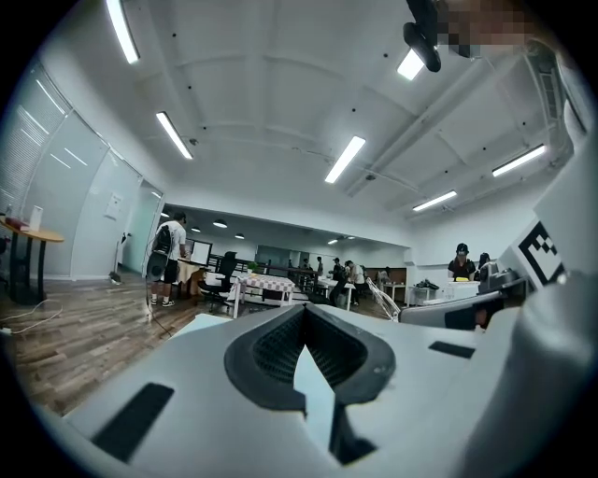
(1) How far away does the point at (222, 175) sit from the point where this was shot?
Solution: Estimated at 3440 mm.
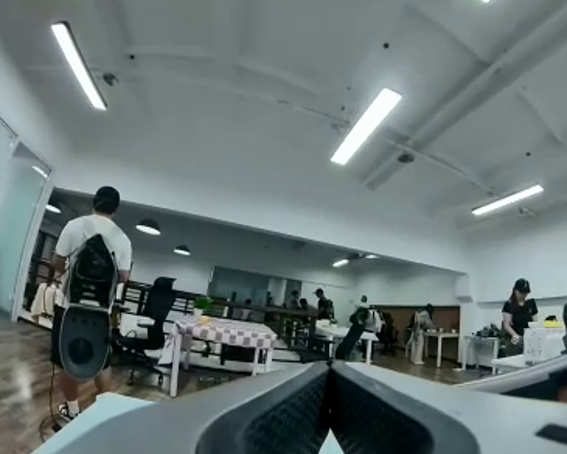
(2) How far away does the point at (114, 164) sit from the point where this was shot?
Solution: Estimated at 3398 mm.
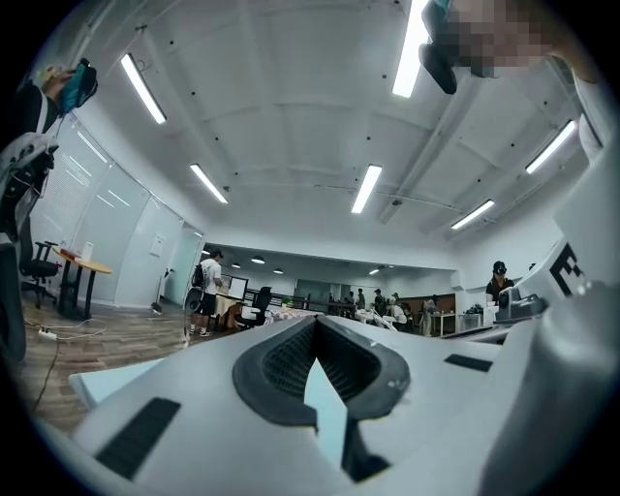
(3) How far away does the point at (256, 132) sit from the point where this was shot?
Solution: Estimated at 2228 mm.
